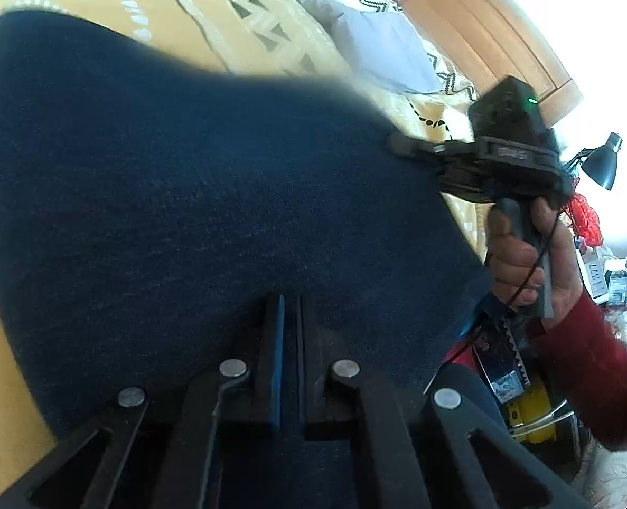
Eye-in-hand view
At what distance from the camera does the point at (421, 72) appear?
637 mm
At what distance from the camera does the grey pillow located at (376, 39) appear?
605 mm
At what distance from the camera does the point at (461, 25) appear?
890 mm
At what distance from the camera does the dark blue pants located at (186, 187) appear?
142 mm
